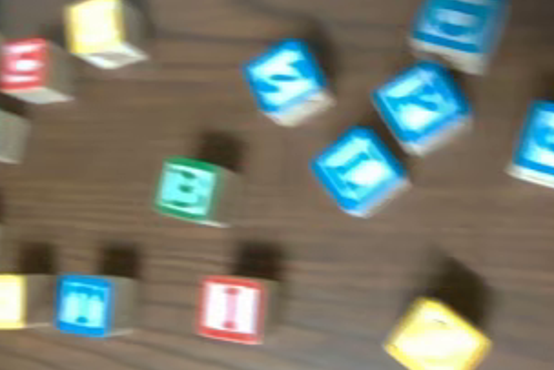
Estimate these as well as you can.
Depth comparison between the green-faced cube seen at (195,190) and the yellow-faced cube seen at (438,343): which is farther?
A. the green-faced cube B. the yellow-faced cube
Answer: A. the green-faced cube
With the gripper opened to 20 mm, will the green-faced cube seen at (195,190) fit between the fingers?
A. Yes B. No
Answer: B. No
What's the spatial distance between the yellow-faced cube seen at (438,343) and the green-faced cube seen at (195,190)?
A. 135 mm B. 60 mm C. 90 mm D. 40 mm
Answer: A. 135 mm
